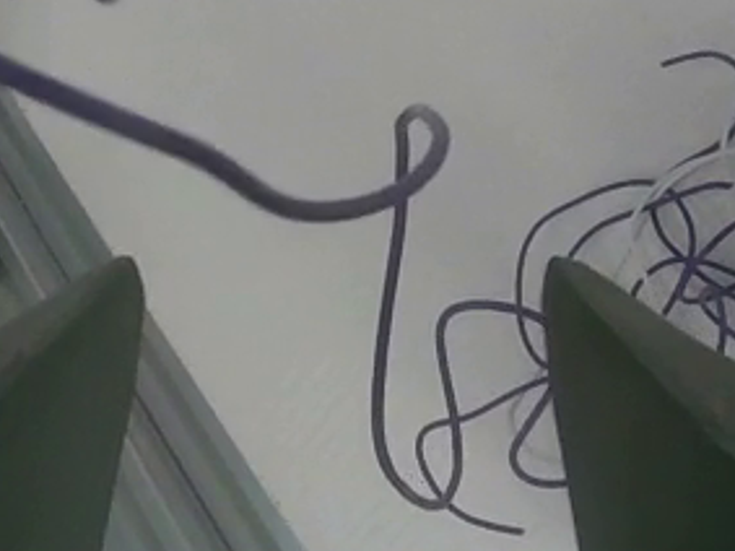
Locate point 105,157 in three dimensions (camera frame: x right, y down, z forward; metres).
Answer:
(-0.114, -0.051, 0.433)

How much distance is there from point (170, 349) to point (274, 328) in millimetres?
49

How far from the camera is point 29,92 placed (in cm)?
46.3

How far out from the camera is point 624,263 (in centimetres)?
31.6

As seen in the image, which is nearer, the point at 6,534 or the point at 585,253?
the point at 6,534

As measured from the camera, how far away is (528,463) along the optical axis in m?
0.324

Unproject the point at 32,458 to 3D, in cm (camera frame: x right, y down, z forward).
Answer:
(-3.4, 1.9, 10.4)

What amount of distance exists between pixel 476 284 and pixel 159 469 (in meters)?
0.147

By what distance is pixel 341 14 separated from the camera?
381mm

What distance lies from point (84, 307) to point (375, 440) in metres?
0.236

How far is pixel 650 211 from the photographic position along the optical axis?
31.4 cm

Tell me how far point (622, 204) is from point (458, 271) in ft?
0.193

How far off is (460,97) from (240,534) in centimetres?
17.5

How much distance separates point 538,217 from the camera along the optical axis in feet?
1.090

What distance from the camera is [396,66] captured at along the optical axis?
0.366 m

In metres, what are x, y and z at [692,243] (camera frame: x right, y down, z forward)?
(0.097, -0.010, 0.307)

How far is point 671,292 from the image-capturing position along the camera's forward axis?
30.7 centimetres

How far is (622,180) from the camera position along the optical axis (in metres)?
0.320

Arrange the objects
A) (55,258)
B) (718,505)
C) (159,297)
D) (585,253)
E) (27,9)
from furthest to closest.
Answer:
(27,9) → (55,258) → (159,297) → (585,253) → (718,505)

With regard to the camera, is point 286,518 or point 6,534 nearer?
point 6,534

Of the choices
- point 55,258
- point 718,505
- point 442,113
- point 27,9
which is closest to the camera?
point 718,505

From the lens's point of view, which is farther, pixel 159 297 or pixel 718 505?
pixel 159 297

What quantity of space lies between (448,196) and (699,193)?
8.4cm
